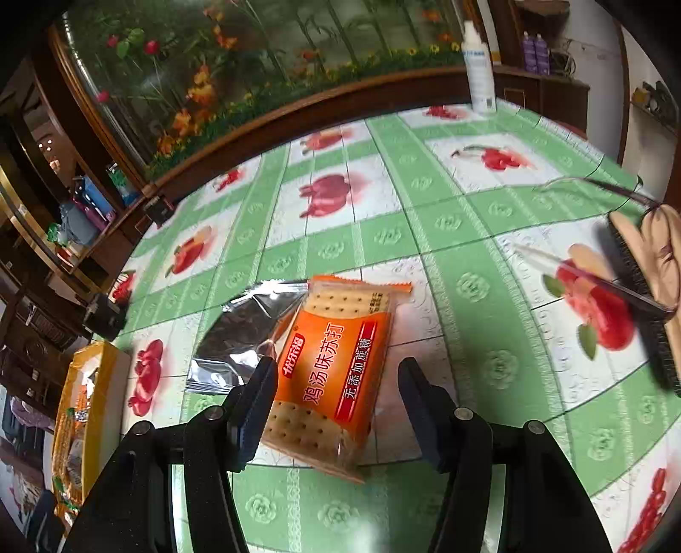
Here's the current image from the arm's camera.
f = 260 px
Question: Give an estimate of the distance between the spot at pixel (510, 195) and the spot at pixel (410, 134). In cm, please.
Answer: 20.0

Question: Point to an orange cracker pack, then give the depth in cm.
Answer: (337, 362), 13.6 cm

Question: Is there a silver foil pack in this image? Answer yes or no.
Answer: yes

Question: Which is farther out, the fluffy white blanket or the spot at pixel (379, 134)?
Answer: not visible

